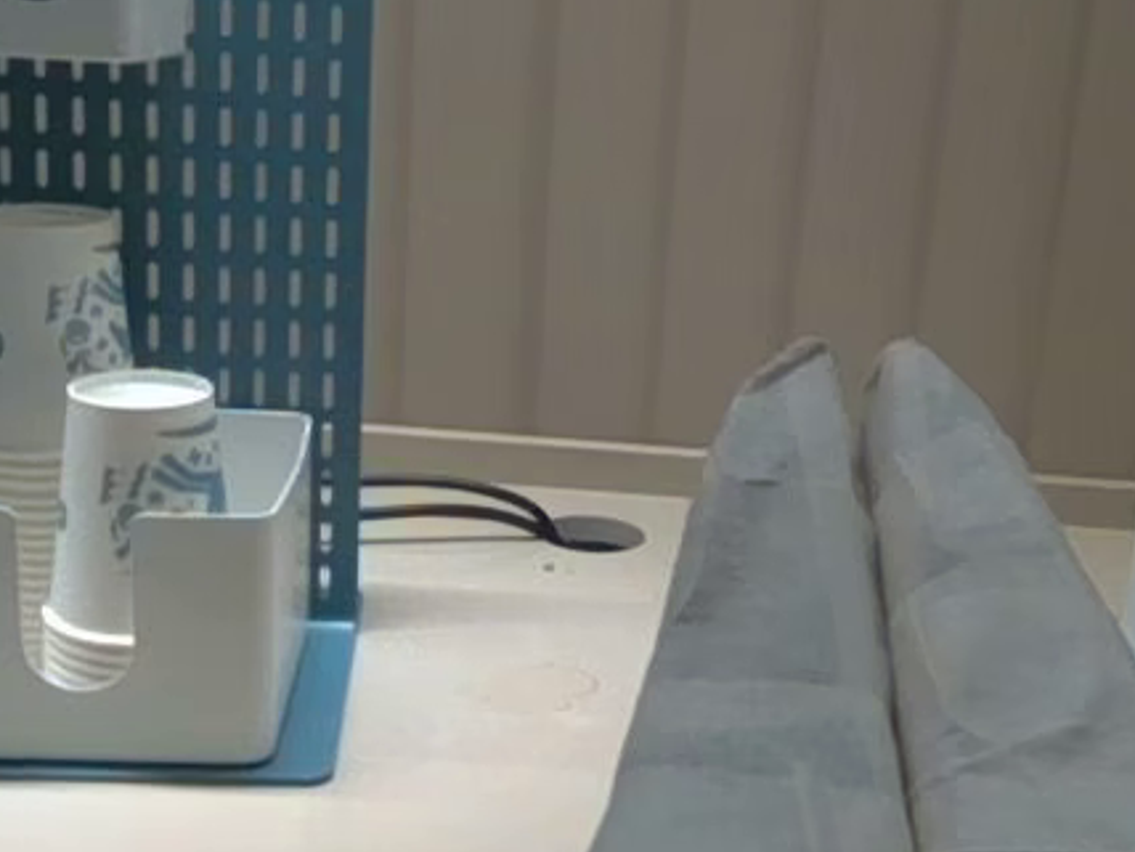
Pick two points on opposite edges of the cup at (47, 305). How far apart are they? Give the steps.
Physical span ≈ 9.5 cm
Opposite edges: (40, 457), (53, 206)
Span in pixels = √((53 − 40)² + (457 − 206)²) = 251 px
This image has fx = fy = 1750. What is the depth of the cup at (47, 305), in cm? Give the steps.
Depth = focal length × physical span / span in pixels = 1750 × 9.5 / 251 = 66.2 cm
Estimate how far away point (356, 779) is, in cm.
65.9
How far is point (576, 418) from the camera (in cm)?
102.9
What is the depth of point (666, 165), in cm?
98.3
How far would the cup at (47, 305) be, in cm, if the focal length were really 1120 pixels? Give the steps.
Depth = focal length × physical span / span in pixels = 1120 × 9.5 / 251 = 42.4 cm
